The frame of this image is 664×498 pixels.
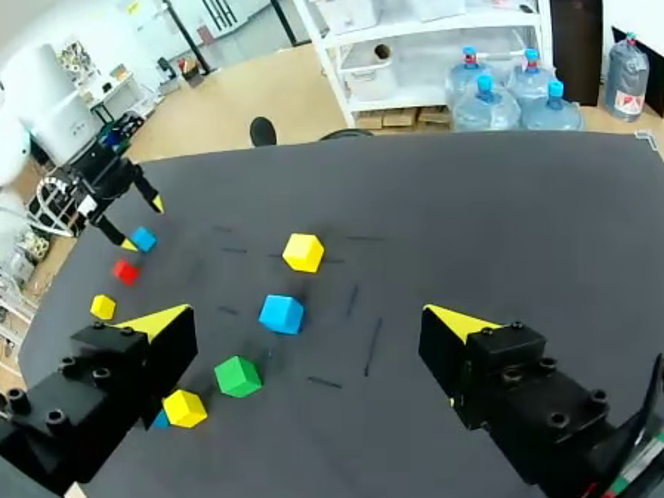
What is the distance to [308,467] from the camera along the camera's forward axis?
228mm

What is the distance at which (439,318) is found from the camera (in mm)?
98

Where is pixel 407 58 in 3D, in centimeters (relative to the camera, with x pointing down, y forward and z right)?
(-106.0, 149.2, 44.4)

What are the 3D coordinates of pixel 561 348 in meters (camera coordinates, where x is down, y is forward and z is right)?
(0.094, 0.206, 0.195)

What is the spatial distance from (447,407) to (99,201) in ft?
1.715

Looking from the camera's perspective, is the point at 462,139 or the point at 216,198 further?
the point at 216,198

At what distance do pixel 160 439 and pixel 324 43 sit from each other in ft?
5.219

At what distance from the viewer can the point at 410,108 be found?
1.570 metres

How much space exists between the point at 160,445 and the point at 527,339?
0.382 m

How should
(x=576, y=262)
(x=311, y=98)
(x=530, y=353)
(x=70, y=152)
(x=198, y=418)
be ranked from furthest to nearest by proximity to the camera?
(x=311, y=98) > (x=70, y=152) > (x=198, y=418) > (x=576, y=262) > (x=530, y=353)

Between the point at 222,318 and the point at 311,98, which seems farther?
the point at 311,98

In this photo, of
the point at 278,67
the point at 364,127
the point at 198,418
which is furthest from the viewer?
the point at 278,67

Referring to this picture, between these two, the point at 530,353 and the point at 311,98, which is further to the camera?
the point at 311,98

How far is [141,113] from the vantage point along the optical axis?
143.29 inches

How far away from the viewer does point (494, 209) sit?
30.7 centimetres

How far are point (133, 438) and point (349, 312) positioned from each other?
323 millimetres

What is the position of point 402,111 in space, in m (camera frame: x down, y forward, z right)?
(-0.750, 1.582, 0.403)

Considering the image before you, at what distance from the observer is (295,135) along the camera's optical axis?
1.967 m

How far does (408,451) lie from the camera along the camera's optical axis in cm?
21.2

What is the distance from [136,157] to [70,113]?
10.856ft

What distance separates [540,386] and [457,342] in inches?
1.19

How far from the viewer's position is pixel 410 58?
1.484 meters

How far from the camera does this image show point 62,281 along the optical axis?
56.0 cm
